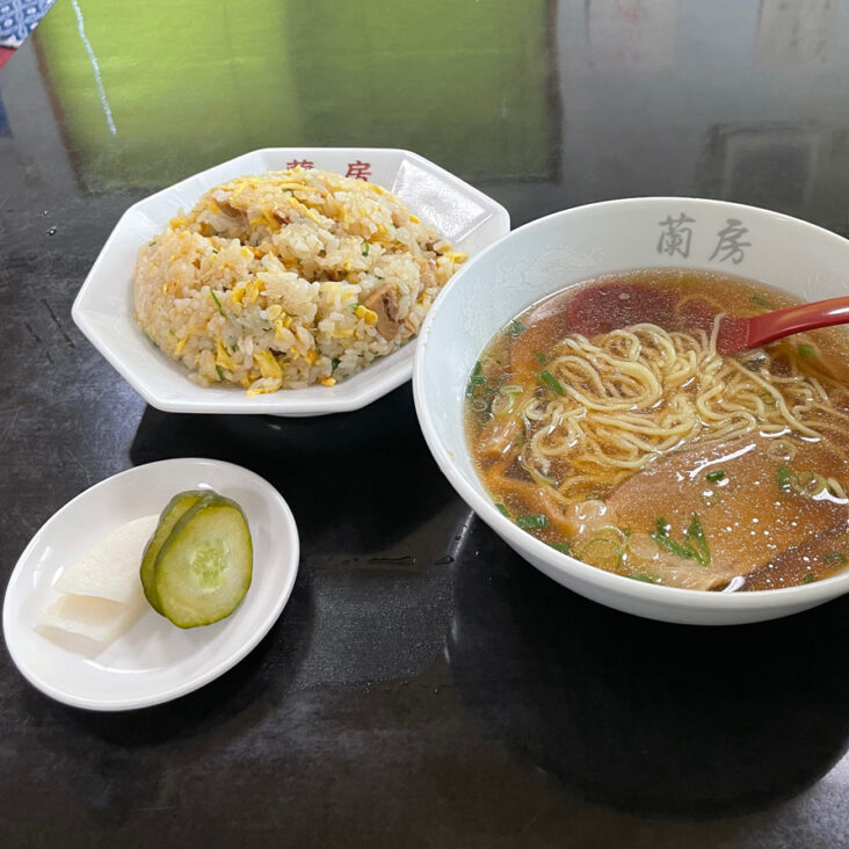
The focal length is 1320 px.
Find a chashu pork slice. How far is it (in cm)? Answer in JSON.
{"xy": [720, 514], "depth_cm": 47.2}
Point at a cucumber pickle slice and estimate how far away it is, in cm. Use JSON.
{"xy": [203, 563], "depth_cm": 46.6}
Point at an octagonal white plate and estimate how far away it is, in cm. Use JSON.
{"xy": [157, 211], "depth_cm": 60.8}
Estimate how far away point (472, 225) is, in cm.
61.6
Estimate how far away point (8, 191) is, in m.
0.711
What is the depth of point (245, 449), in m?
0.552
